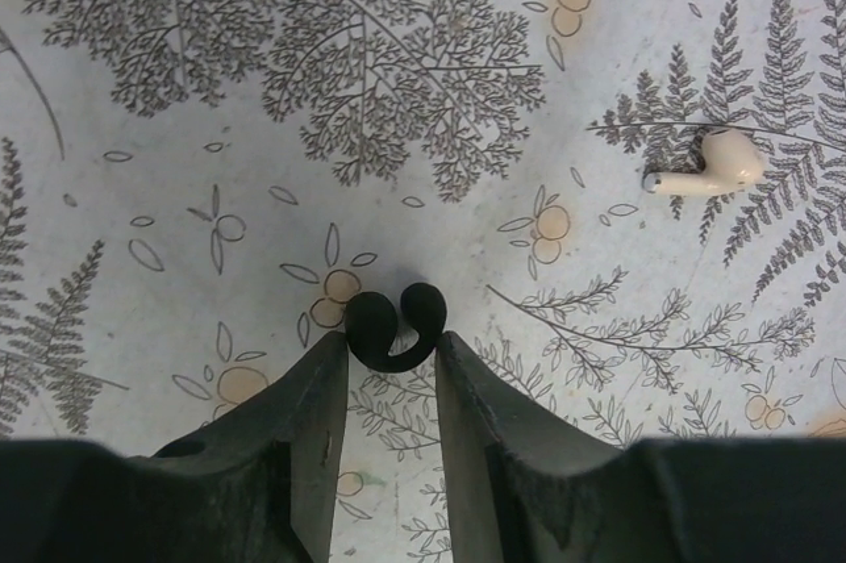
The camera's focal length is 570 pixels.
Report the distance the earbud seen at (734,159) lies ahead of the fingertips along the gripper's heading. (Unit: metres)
About 0.041 metres.
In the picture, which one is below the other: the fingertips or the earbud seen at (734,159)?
The fingertips.
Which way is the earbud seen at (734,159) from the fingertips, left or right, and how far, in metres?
Right 0.094 metres.
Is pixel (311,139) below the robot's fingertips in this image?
No.
